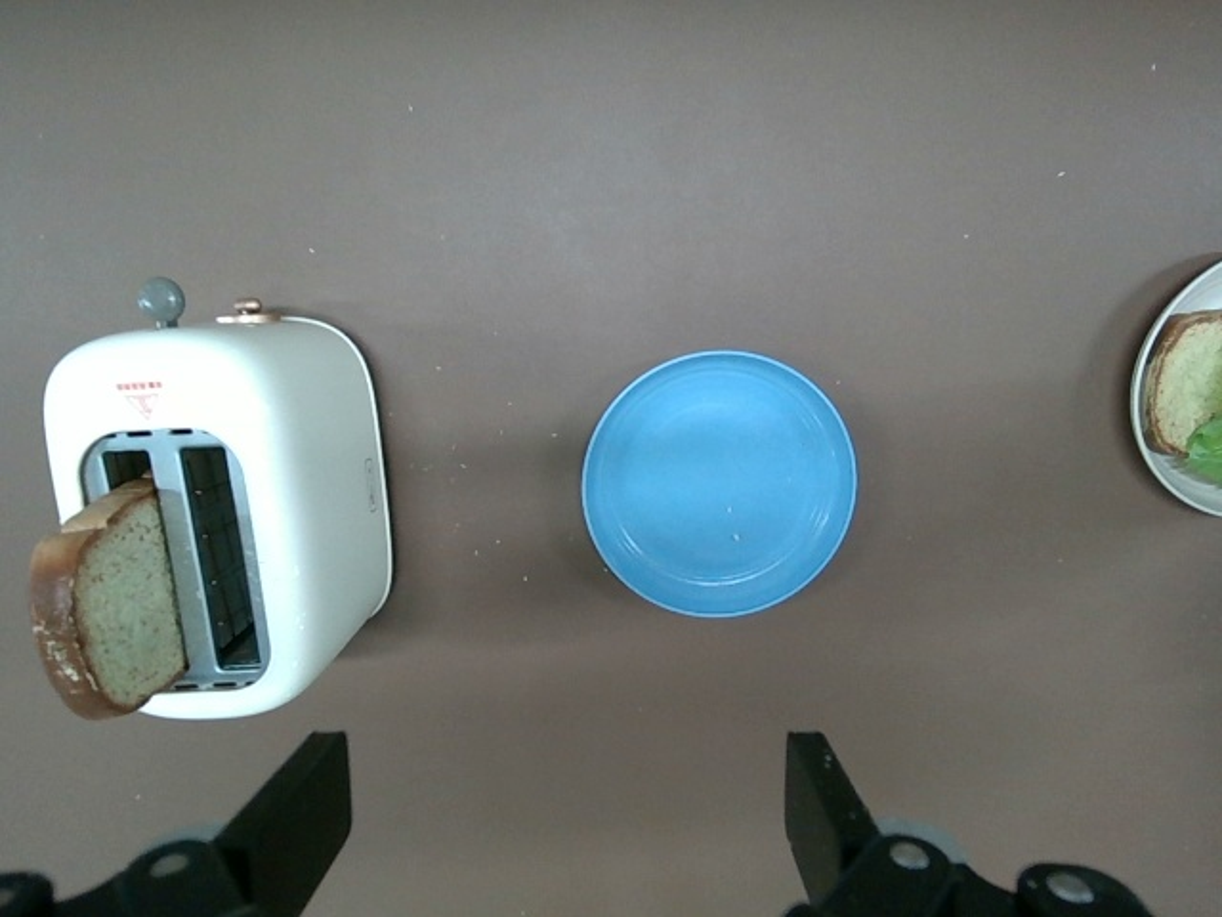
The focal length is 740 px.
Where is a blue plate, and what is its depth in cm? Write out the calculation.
Pixel: (718, 478)
Edge pixels: (583, 484), (856, 484)
Span in pixels = 856 - 583 = 273 px
Actual span: about 19.8 cm
Distance = focal length * actual span / span in pixels = 740 * 19.8 / 273 = 53.7 cm
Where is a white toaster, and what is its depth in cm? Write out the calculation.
Pixel: (249, 411)
Edge pixels: (198, 328), (250, 714)
Span in pixels = sqrt((250 - 198)^2 + (714 - 328)^2) = 389 px
Actual span: about 21.9 cm
Distance = focal length * actual span / span in pixels = 740 * 21.9 / 389 = 41.7 cm
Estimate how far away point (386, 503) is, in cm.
54.5
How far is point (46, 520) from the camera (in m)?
0.57
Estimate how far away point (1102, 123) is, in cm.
50.5
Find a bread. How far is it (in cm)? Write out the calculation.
Pixel: (104, 606)
Edge pixels: (85, 509), (124, 713)
Span in pixels = sqrt((124 - 85)^2 + (713 - 509)^2) = 208 px
Actual span: about 10.4 cm
Distance = focal length * actual span / span in pixels = 740 * 10.4 / 208 = 37.0 cm
